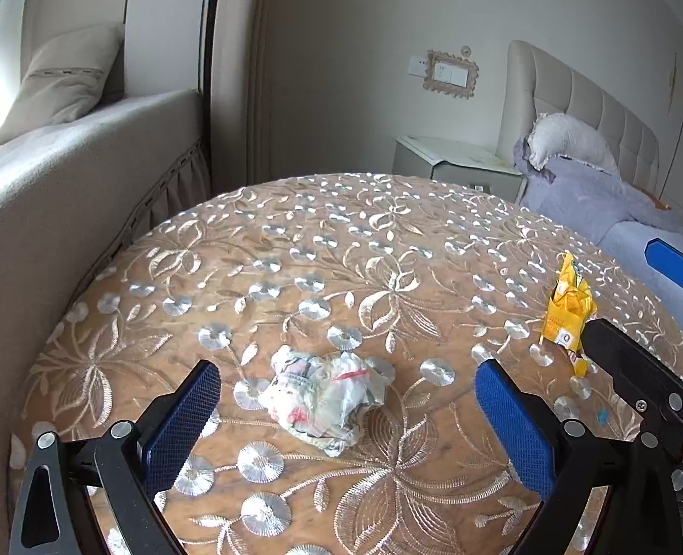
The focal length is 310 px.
What's the distance from my viewpoint to the surface at (155, 95)? Answer in a sentence.
The depth of the surface at (155, 95) is 63.7 centimeters.
What is the distance between the camera and the crumpled white wrapper? Answer in a sentence.
The distance between the lens and the crumpled white wrapper is 13.8 centimeters.
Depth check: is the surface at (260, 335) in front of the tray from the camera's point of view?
I don't see any tray in this image.
